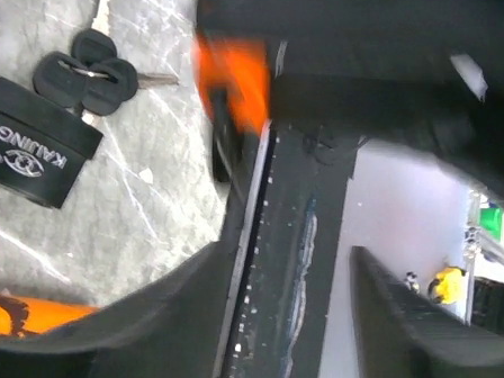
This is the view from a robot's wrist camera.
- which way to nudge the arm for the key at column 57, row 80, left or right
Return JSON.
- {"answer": "left"}
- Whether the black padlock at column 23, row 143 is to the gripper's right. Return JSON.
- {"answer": false}
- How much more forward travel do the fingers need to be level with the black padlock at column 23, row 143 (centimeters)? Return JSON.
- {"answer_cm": 7.4}
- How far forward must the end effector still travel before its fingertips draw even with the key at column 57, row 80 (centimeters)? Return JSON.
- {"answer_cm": 11.4}
